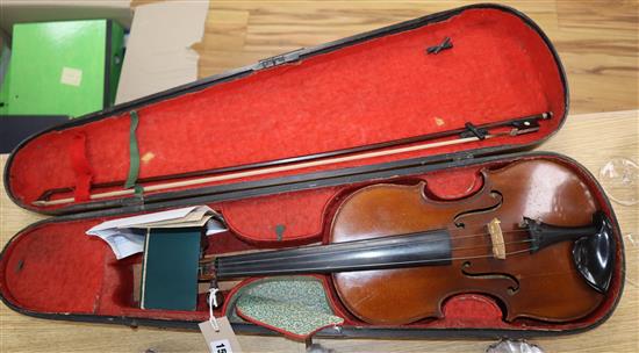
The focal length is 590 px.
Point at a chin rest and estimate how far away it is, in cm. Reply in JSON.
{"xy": [596, 254], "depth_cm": 72.0}
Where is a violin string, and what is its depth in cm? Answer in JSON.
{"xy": [416, 261], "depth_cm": 72.5}
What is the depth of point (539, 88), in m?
0.812
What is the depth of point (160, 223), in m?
0.742
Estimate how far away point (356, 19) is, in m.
1.116
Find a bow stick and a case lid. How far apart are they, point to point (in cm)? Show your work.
Bow stick: pixel (332, 157), depth ≈ 81.1 cm
Case lid: pixel (307, 112), depth ≈ 83.7 cm
Difference across the image ≈ 7.5 cm
Depth difference = 83.7 − 81.1 = 2.6 cm
Total distance = √(difference across the image² + depth difference²) = √(7.5² + 2.6²) = 7.9 cm
